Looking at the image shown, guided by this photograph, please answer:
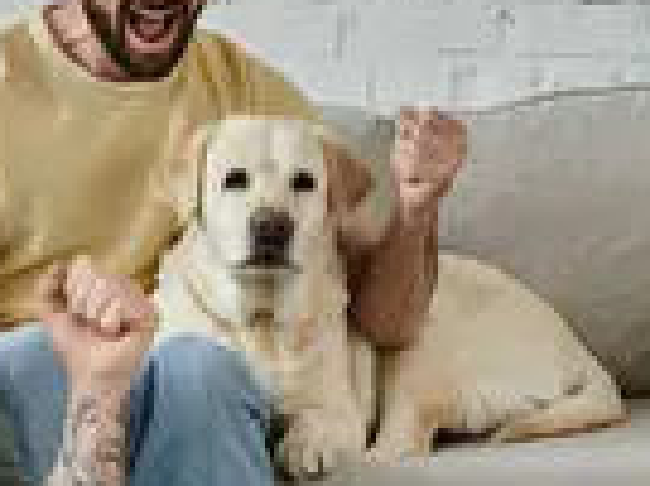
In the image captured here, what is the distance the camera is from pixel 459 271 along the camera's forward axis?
10.8ft

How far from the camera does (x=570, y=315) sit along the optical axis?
11.2ft

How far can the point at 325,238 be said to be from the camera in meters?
3.01

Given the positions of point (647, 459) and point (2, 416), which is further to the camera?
point (647, 459)

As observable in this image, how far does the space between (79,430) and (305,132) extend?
811mm

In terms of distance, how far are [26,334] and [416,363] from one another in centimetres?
58

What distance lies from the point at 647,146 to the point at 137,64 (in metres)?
0.66

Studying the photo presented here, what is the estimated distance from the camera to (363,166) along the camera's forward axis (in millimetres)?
3102

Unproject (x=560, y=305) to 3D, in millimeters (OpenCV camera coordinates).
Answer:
(251, 67, 3414)

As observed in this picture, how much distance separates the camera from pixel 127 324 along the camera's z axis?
83.1 inches

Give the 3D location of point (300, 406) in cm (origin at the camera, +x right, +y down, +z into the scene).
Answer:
(-2, 15, 295)

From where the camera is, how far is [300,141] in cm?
292

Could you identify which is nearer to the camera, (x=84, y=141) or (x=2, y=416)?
(x=2, y=416)

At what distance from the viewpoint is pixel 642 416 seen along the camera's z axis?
332 cm

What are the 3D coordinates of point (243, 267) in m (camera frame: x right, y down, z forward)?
(-0.08, 0.02, 2.95)

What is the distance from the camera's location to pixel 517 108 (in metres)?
3.48

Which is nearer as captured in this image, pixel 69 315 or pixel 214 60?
pixel 69 315

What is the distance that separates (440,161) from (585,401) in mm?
468

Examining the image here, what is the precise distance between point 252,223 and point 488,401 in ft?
1.18

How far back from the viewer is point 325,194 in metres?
2.96

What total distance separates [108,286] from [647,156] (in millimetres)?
1437
